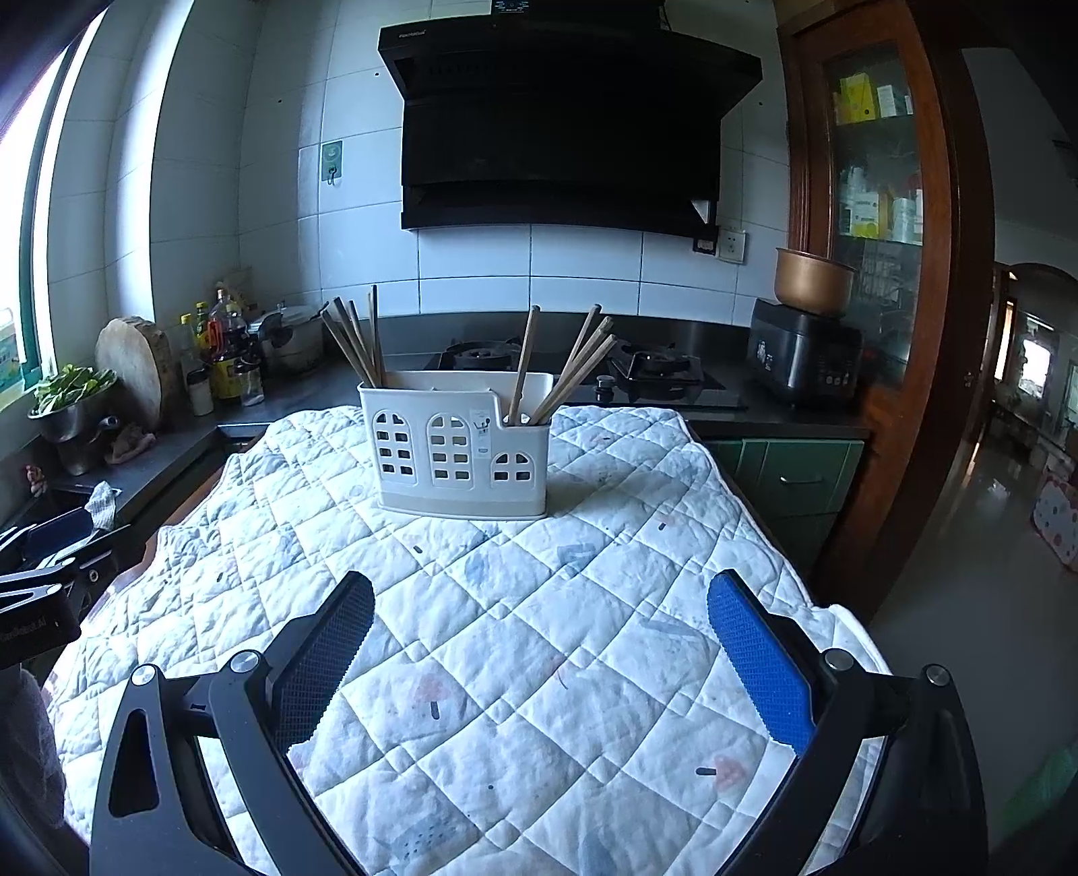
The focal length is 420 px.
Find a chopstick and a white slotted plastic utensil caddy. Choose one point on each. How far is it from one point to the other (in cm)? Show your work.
Chopstick: at (566, 385), depth ≈ 36.0 cm
White slotted plastic utensil caddy: at (447, 457), depth ≈ 40.8 cm
Offset across the image ≈ 13.2 cm
Depth offset = 40.8 − 36.0 = 4.8 cm
Distance = √(offset across the image² + depth offset²) = √(13.2² + 4.8²) = 14.0 cm
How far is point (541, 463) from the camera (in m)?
0.415
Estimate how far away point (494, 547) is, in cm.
39.7
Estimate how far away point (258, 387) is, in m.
0.835
